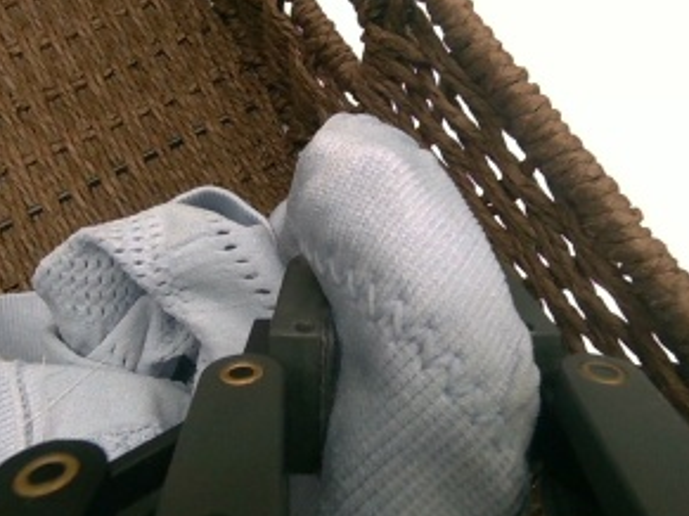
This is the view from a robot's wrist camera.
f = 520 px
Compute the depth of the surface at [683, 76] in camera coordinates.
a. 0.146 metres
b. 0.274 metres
b
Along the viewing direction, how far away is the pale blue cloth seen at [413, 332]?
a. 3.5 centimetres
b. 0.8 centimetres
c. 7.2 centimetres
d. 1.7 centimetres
c
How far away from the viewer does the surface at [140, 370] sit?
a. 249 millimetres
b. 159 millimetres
b
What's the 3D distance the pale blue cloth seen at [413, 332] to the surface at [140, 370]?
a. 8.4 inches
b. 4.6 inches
b
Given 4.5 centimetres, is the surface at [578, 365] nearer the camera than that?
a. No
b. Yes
a
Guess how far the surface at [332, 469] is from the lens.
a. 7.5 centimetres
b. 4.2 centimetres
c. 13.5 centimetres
a
